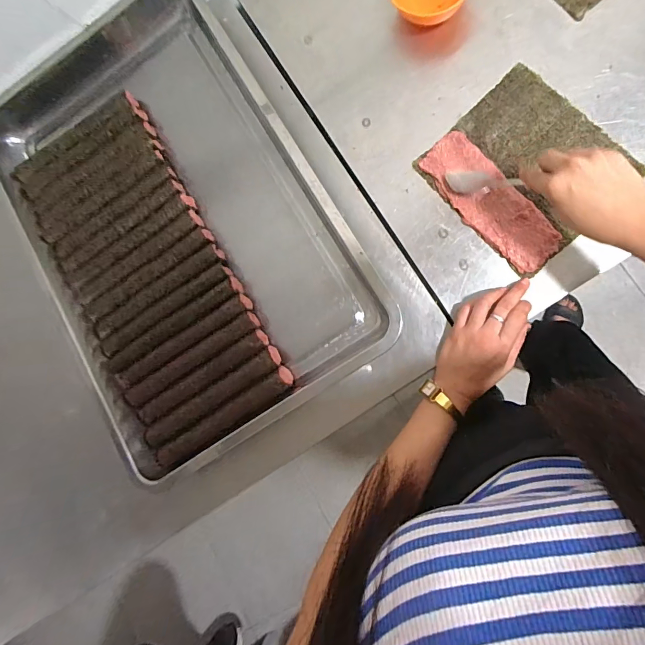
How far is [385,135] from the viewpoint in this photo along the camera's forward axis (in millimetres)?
485

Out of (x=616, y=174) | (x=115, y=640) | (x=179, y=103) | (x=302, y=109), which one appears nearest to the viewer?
(x=616, y=174)

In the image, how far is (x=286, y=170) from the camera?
518mm

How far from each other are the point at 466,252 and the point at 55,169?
581 mm

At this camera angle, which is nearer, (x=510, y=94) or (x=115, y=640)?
(x=510, y=94)

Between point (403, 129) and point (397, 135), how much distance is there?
0.010 m

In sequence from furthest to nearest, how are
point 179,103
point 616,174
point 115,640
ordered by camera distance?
point 115,640
point 179,103
point 616,174

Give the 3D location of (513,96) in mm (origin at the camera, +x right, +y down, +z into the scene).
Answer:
(233, -277, 432)

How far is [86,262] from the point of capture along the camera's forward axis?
0.592 meters

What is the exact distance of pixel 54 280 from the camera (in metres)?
0.596

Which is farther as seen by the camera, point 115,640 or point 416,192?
point 115,640

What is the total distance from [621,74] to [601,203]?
0.809ft

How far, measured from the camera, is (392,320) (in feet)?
1.472

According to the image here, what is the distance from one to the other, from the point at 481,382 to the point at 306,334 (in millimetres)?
223

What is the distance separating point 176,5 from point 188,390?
0.529 meters

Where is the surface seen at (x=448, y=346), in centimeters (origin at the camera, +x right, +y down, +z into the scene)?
(14.9, 2.4, 45.7)

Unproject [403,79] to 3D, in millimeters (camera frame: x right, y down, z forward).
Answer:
(106, -319, 478)

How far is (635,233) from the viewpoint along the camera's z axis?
285 mm

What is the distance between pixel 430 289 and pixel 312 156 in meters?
0.230

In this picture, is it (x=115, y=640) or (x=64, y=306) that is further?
(x=115, y=640)

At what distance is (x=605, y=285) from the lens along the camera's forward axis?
1.058 metres

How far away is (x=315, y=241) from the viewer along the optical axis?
0.514 m

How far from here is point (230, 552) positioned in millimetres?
1623
